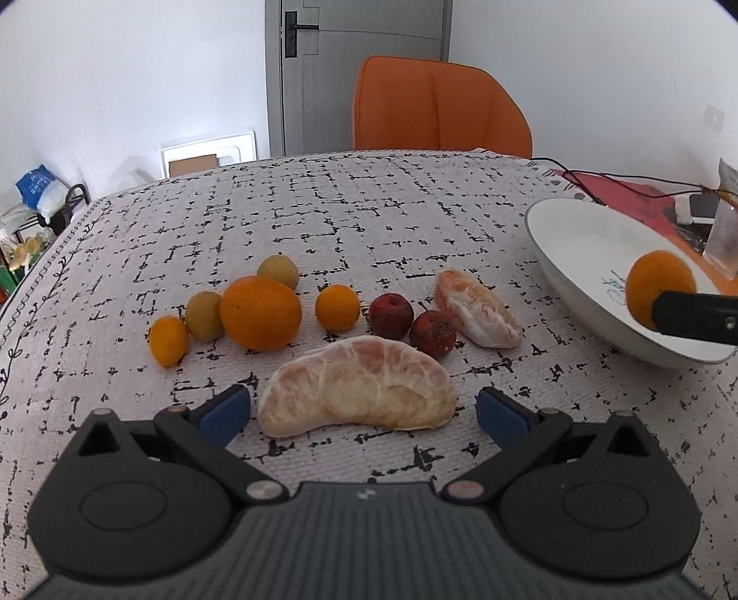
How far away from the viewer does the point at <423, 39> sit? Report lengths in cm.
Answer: 128.1 cm
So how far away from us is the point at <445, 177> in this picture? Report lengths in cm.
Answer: 37.1 cm
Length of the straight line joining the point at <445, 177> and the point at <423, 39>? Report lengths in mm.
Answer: 1485 mm
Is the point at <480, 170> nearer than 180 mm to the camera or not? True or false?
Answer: false
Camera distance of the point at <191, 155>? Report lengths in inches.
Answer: 52.9 in
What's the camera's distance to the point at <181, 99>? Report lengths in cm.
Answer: 118.4 cm
